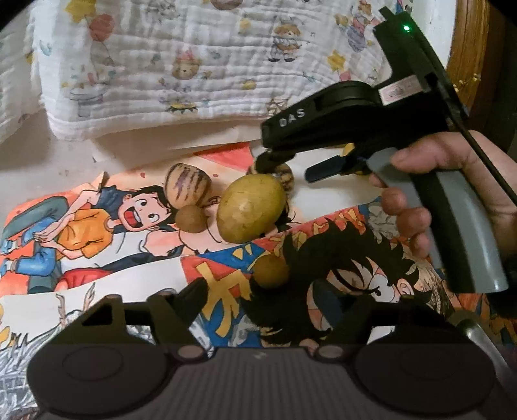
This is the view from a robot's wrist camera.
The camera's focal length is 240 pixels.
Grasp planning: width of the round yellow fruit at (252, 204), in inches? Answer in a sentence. Edge to edge, the round yellow fruit at (252, 204) spans 2.1 in.
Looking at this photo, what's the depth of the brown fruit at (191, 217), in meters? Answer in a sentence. Relative to the camera, the brown fruit at (191, 217) sits at a depth of 0.219 m.
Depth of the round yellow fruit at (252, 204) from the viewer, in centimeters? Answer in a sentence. Relative to the camera, the round yellow fruit at (252, 204) sits at a depth of 20.4 cm.
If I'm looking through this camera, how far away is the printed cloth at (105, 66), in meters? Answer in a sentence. The estimated depth of the printed cloth at (105, 66) from the camera is 0.136 m.
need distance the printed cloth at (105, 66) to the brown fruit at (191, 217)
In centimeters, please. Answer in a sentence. The Euclidean distance from the printed cloth at (105, 66) to the brown fruit at (191, 217) measures 16.5 cm.
